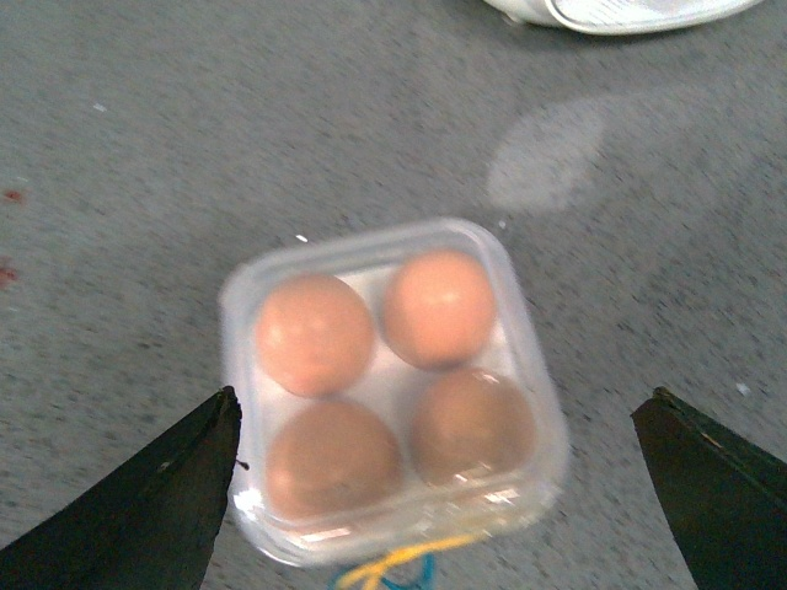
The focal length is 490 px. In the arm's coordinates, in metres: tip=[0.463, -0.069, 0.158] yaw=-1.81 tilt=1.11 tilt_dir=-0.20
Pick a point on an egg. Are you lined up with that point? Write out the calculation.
Egg: at (315, 326)
Where the gripper would land if it went straight down: (433, 466)
Error right in the picture ~ -0.034 m
Error up in the picture ~ 0.040 m
Picture right, in the arm's axes = (cos(yaw), sin(yaw)) = (cos(-1.81), sin(-1.81)) = (-0.237, -0.972)
Picture up, in the arm's axes = (-sin(yaw), cos(yaw)) = (0.972, -0.237)
Move = error right * picture right + error up * picture up = -0.034 * (-0.237, -0.972) + 0.040 * (0.972, -0.237) = (0.047, 0.024) m
New position = tip + move = (0.463, -0.069) + (0.047, 0.024) = (0.510, -0.045) m
Distance to move = sqrt(0.047**2 + 0.024**2) = 0.053 m
Lined up (within 0.02 m)? 0.053 >= 0.02, so no
